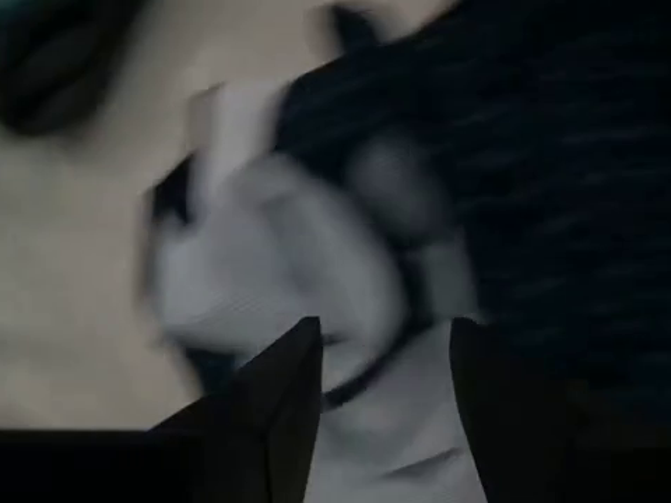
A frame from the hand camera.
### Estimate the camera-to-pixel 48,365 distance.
33.8 cm

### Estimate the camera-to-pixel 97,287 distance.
32.3 cm

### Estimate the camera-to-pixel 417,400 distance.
21.2 cm

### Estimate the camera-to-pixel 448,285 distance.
21.0 cm

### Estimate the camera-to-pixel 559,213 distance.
19.3 cm

